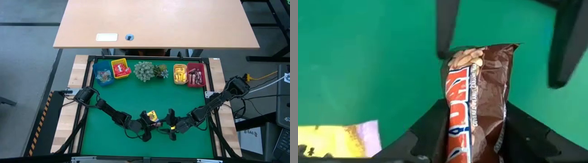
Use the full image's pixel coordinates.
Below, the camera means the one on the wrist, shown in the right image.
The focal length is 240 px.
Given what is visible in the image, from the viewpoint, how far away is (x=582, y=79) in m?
0.282

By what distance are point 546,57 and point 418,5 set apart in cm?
16.9

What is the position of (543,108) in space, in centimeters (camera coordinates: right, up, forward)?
(9.4, -2.5, 22.5)

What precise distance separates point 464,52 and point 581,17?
0.170 ft

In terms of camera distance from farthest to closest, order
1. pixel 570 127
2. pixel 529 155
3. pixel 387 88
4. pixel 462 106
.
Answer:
pixel 570 127
pixel 387 88
pixel 462 106
pixel 529 155

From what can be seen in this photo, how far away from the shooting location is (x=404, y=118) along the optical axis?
170 mm

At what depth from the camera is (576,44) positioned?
0.325 ft

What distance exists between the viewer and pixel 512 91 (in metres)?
0.228

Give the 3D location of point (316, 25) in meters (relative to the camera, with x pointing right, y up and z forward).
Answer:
(-0.112, 0.049, 0.206)

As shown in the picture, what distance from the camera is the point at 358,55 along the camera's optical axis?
198 mm

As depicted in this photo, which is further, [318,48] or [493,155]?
[318,48]

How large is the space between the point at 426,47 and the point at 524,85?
0.105 m

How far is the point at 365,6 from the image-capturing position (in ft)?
0.811

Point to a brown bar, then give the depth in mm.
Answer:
[473,110], 86 mm

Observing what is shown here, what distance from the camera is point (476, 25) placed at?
29.1 cm

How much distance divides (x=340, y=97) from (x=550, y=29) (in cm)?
31.1

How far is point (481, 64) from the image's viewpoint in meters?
0.097

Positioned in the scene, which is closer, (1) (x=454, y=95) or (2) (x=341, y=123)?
(1) (x=454, y=95)
